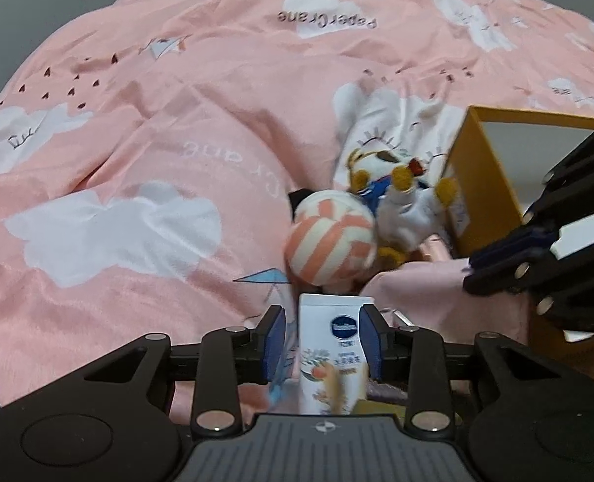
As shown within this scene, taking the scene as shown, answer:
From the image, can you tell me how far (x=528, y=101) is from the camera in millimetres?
426

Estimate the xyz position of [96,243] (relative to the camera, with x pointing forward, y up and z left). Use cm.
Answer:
(19.7, -0.3, 12.0)

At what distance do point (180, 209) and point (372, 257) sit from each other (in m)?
0.139

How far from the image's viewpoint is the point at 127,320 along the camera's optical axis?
16.3 cm

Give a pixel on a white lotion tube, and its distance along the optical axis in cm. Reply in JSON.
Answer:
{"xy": [331, 356], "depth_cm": 20.5}

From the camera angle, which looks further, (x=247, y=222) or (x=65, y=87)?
(x=65, y=87)

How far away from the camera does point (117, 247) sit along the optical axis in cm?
19.7

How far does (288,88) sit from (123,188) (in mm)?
183

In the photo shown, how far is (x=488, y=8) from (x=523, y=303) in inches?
35.67

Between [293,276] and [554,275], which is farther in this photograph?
[293,276]

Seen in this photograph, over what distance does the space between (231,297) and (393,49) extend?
478mm

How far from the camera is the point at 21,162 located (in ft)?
0.885

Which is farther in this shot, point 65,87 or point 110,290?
point 65,87

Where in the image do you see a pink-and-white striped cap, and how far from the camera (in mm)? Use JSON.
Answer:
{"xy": [331, 240], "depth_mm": 248}

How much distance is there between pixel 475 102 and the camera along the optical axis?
39.7 cm

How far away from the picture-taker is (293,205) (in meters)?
0.309

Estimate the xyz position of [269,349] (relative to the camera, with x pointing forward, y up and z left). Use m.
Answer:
(0.111, -0.034, 0.009)

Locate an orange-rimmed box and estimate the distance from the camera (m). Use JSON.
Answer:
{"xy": [485, 179], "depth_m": 0.269}

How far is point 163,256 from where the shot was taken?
0.665 feet

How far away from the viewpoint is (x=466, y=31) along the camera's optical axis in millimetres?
609
